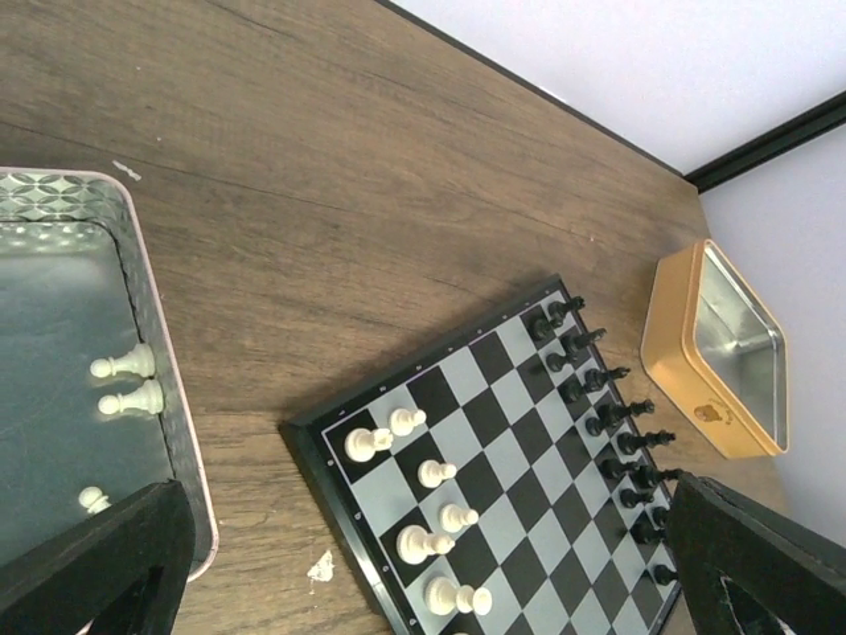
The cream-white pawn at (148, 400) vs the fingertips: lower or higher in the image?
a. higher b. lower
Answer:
a.
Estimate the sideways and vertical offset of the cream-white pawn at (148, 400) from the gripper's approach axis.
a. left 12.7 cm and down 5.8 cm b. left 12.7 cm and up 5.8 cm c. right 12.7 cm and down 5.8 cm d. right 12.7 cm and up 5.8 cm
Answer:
a.
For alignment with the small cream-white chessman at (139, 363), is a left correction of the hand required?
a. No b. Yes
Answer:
b.
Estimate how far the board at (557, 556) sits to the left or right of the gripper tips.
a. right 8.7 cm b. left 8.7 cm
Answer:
a.
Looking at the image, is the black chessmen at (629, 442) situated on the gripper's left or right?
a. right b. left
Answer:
a.
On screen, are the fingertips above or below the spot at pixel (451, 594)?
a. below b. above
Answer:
b.
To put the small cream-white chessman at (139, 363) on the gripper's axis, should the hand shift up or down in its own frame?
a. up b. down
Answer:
b.
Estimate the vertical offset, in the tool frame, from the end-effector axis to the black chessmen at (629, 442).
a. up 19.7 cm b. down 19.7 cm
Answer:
b.
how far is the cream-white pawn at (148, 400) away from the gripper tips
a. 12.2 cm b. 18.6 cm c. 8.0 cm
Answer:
b.
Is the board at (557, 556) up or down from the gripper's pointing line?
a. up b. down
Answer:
b.
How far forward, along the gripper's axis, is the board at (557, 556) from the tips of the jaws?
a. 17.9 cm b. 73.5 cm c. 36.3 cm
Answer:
a.
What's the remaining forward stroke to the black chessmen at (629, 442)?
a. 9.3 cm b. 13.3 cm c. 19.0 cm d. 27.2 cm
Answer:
d.
